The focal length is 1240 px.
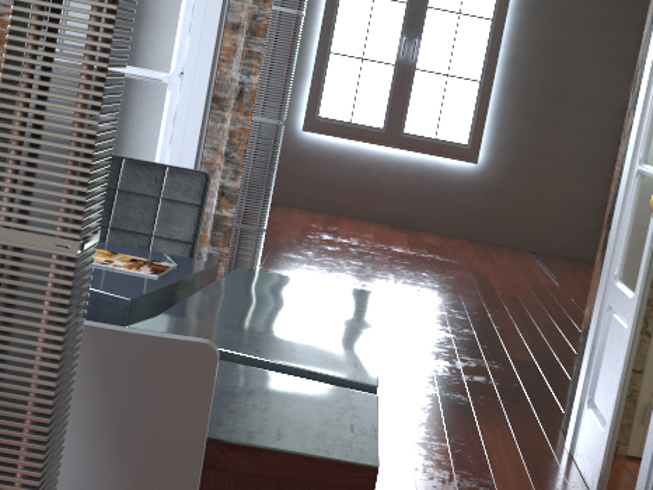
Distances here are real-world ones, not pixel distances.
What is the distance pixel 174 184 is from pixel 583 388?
1869mm

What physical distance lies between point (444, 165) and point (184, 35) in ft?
22.2

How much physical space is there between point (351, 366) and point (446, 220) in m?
8.32

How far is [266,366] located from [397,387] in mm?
2691

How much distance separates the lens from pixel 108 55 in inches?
53.3

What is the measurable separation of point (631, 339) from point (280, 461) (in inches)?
93.0

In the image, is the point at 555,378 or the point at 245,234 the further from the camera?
the point at 555,378

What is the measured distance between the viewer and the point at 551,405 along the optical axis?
18.4 feet

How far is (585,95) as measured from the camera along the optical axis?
35.8 ft

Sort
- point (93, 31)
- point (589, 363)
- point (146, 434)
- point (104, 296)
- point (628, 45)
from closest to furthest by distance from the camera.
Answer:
1. point (93, 31)
2. point (146, 434)
3. point (104, 296)
4. point (589, 363)
5. point (628, 45)

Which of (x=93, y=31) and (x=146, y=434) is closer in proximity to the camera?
(x=93, y=31)

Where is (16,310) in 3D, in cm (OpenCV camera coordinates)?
(-34, 7, 140)

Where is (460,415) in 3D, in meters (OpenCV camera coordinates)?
(0.56, 0.71, 5.16)

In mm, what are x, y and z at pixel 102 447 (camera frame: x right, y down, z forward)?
(-324, 295, 1845)

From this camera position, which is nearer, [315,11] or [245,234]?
[245,234]

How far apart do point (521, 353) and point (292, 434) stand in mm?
4464

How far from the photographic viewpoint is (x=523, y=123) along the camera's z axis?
10979 millimetres

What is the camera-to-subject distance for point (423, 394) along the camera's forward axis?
5394 mm

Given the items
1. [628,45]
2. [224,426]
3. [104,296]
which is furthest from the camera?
[628,45]

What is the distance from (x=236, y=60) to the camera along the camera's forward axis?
14.7 feet

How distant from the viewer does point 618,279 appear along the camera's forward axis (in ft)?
15.3

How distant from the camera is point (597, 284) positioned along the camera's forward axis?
501cm

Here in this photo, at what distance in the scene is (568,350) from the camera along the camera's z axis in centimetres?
690
